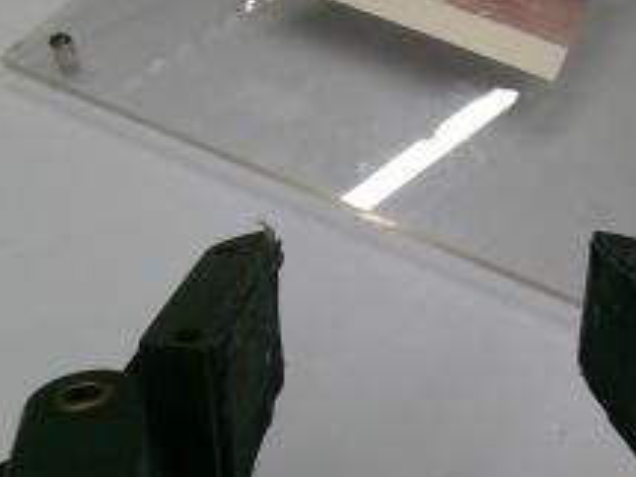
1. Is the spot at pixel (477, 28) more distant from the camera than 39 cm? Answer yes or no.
no
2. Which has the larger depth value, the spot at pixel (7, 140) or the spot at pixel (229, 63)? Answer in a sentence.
Of the spot at pixel (7, 140) and the spot at pixel (229, 63), the one with the larger depth is the spot at pixel (229, 63).
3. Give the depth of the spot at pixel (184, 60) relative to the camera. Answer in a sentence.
Along the camera's viewing axis, the spot at pixel (184, 60) is 26.9 cm out.
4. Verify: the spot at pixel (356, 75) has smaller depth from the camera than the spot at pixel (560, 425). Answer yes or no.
no
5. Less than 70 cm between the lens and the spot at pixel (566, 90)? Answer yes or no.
yes
